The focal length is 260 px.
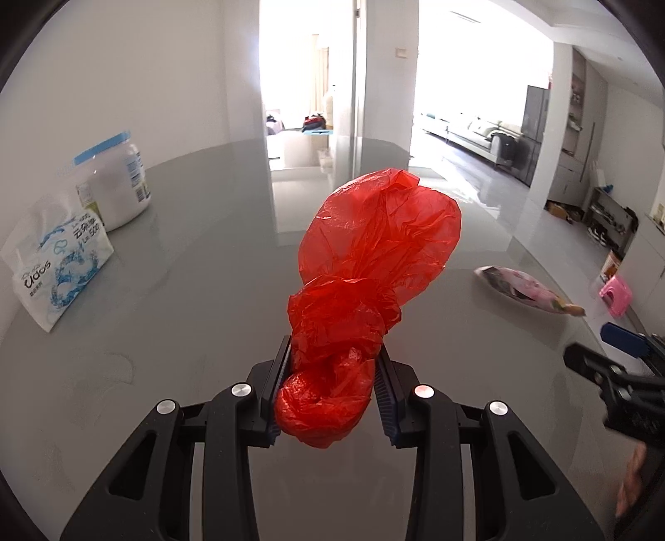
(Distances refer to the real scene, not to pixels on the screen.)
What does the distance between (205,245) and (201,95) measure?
5.795ft

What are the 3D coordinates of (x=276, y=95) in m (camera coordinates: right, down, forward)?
(-0.997, -3.222, 3.568)

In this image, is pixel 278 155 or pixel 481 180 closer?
pixel 278 155

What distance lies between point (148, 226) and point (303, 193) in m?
0.261

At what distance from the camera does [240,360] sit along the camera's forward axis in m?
0.171

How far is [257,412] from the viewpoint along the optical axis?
2.73 inches

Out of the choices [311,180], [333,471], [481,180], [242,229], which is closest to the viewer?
[333,471]

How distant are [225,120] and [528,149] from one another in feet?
13.537

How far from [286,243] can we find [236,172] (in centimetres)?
32.1

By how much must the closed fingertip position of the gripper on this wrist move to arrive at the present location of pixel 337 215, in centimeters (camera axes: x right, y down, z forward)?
(0.3, -7.1, 1.3)

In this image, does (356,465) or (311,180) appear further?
(311,180)

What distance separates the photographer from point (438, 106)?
444.7cm

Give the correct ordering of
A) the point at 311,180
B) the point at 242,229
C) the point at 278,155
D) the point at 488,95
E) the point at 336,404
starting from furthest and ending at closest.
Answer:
the point at 488,95 > the point at 278,155 > the point at 311,180 > the point at 242,229 > the point at 336,404

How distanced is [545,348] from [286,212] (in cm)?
34.6

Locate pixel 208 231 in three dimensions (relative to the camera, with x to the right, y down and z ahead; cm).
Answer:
(-16.5, -6.3, 30.4)

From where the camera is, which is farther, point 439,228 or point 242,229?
point 242,229

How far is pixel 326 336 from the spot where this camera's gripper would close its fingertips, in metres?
0.041

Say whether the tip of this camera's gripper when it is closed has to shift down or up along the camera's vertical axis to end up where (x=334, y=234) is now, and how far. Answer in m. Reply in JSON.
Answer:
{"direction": "up", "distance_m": 0.059}

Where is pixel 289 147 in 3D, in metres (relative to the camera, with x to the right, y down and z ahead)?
(-0.122, -0.369, 0.645)

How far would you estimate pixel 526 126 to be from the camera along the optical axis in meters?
2.632

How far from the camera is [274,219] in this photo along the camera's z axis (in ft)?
1.059

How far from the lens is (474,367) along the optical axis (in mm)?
165

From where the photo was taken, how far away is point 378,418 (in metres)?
0.141

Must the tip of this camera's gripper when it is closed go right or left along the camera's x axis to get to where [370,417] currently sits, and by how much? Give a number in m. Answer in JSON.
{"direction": "right", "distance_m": 0.024}

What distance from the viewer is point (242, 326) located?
19.4 centimetres

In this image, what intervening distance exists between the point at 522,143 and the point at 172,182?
457.8cm

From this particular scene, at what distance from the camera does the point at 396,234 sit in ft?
0.437
